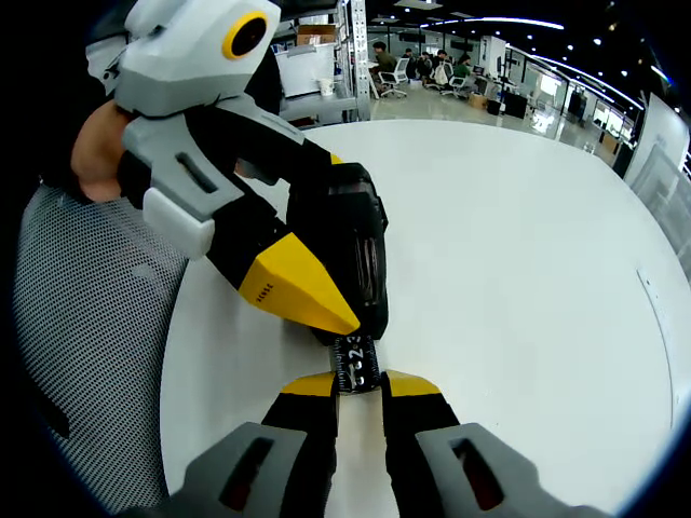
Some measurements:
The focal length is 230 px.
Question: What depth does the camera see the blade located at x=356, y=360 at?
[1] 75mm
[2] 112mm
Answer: [2] 112mm

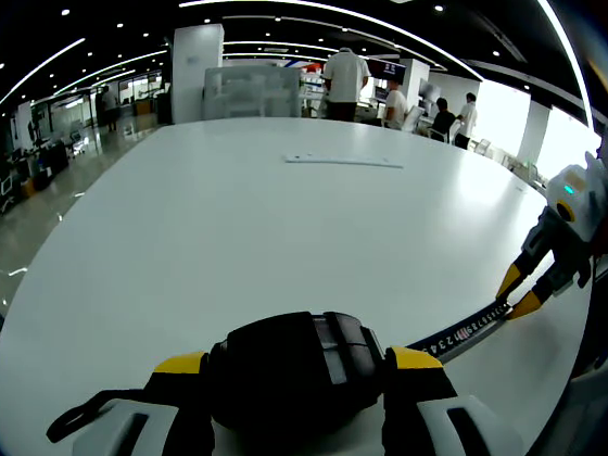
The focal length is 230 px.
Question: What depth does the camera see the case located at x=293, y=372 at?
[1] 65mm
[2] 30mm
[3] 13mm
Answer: [1] 65mm

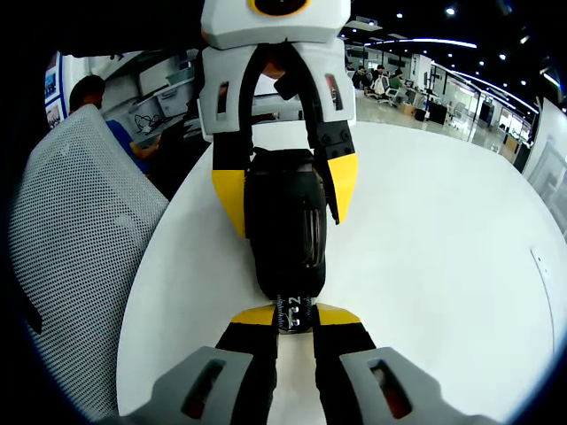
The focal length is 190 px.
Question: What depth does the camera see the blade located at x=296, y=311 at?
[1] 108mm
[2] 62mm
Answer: [1] 108mm

